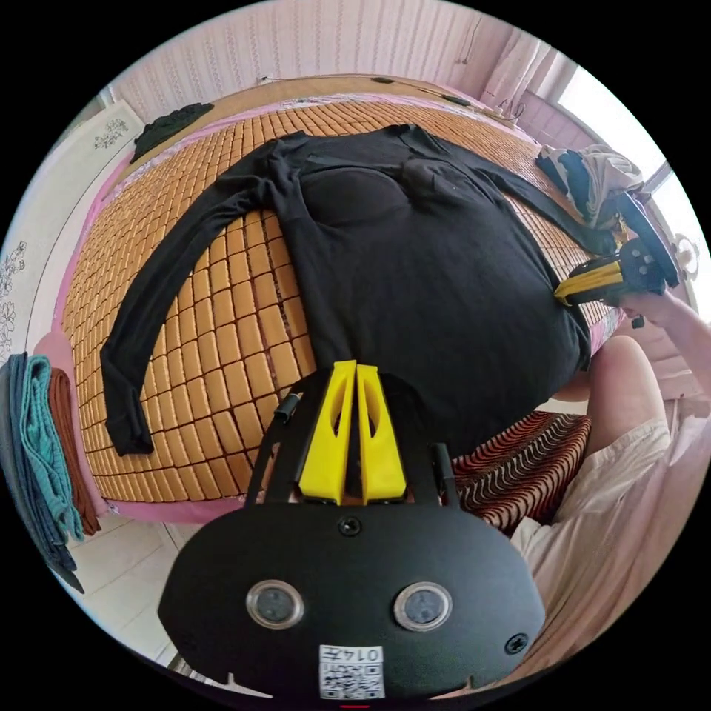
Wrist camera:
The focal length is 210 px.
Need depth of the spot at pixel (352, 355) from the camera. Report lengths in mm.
211 millimetres from the camera.
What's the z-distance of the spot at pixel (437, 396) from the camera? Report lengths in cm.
It's 20.7 centimetres away.
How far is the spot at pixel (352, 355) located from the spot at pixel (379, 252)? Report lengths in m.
They're about 0.138 metres apart.
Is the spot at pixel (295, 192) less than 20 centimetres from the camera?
no
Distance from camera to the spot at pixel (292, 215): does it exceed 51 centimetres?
no
